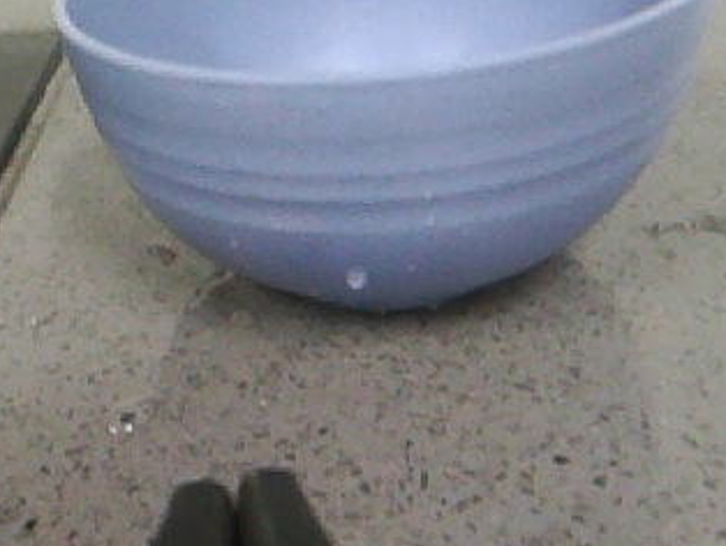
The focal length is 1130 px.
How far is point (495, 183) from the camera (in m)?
0.211
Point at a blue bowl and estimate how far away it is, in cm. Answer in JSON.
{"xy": [375, 96], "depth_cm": 19.8}
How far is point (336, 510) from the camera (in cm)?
21.1
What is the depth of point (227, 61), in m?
0.323
